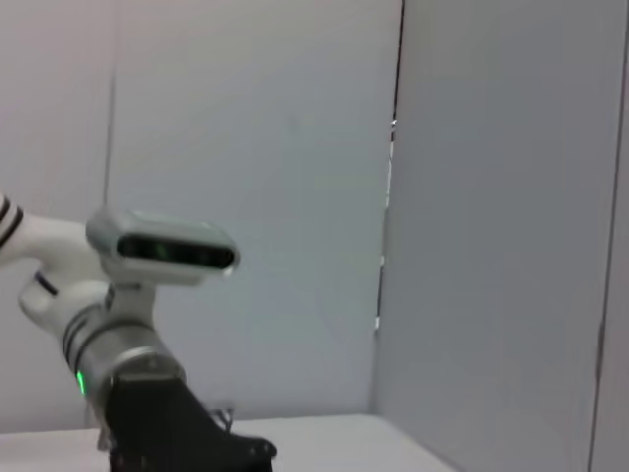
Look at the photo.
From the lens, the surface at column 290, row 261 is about 91 cm away.
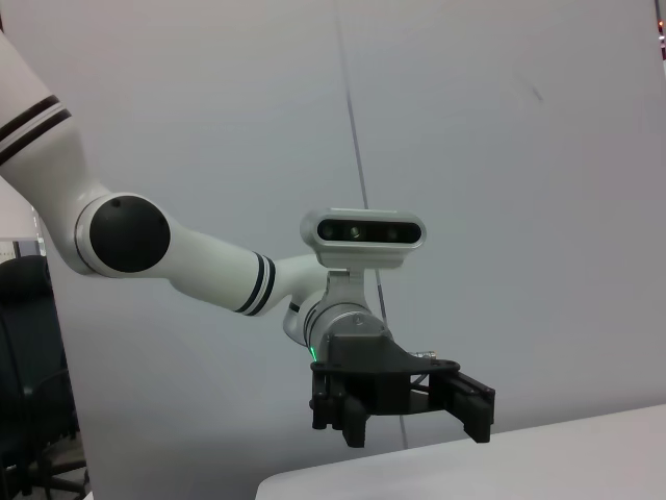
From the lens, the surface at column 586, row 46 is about 86 cm away.
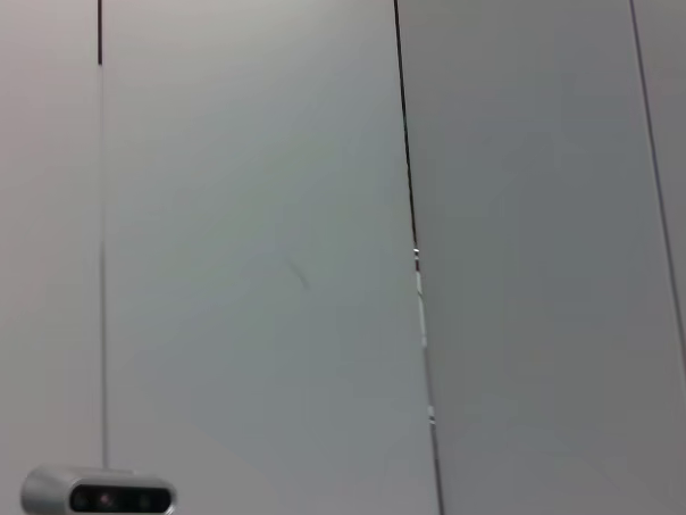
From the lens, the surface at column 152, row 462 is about 80 cm away.
